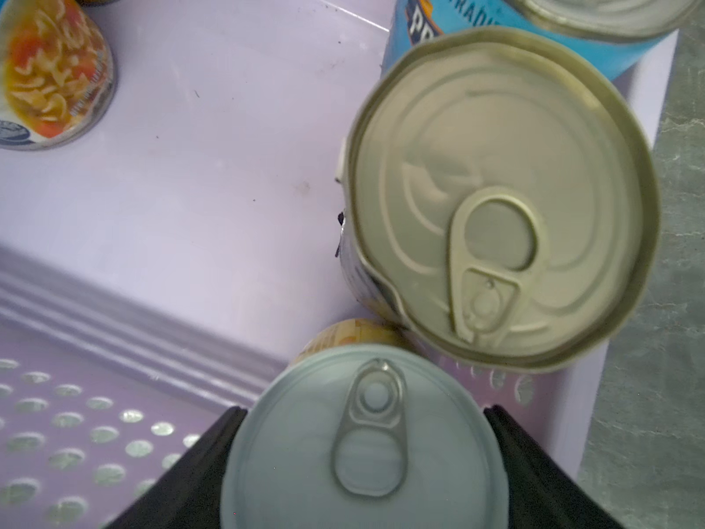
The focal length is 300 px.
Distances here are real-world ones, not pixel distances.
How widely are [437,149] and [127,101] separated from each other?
0.601 ft

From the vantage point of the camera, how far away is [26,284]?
0.153 metres

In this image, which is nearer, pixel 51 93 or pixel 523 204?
pixel 523 204

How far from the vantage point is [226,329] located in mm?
158

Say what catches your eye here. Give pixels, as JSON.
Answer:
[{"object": "short yellow-labelled tin", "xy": [362, 461]}]

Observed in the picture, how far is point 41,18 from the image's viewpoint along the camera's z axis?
0.124 meters

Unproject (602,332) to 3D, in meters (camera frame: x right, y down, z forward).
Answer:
(0.054, 0.014, 0.063)

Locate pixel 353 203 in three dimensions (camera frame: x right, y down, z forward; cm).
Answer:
(0.0, -1.3, 6.5)

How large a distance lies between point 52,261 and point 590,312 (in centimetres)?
22.3

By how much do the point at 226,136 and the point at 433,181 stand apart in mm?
143

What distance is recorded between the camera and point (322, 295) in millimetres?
163

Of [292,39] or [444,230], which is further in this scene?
[292,39]

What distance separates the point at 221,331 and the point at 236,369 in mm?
20

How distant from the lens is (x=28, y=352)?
142 millimetres

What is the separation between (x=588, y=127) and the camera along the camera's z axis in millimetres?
67

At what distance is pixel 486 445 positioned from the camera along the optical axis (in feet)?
0.230

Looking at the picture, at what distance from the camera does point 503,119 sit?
0.217 ft

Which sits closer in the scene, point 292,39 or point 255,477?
point 255,477
